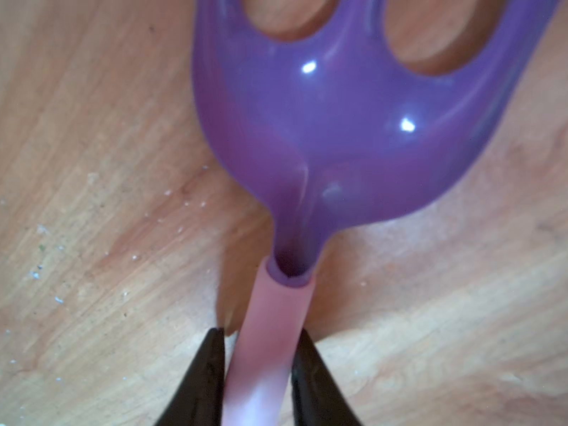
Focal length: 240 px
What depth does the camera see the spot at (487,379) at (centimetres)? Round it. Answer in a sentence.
The range from the camera to the spot at (487,379) is 10 centimetres.
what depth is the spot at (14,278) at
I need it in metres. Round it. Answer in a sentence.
The camera is separated from the spot at (14,278) by 0.10 metres.
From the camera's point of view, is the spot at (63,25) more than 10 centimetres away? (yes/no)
no
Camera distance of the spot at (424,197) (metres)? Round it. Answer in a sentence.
The distance between the lens and the spot at (424,197) is 0.07 metres.
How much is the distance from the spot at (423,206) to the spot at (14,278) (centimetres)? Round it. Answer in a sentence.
Measured in 3D, the distance from the spot at (423,206) to the spot at (14,278) is 17 centimetres.
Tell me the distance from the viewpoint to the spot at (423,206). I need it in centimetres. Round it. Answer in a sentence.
The range from the camera to the spot at (423,206) is 7 centimetres.
